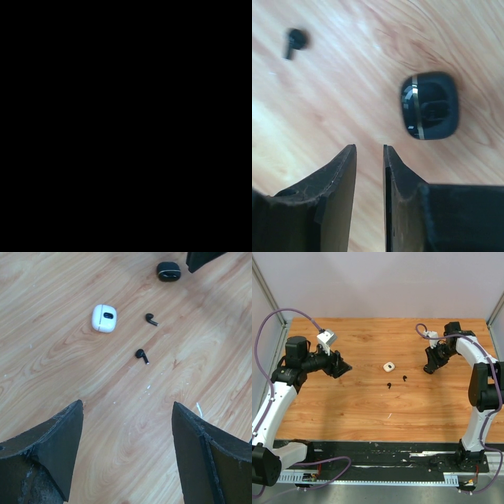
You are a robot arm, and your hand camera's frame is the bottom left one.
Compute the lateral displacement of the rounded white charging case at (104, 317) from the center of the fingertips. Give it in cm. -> Left: 4 cm
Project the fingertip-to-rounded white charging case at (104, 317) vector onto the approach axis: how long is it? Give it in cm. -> 27 cm
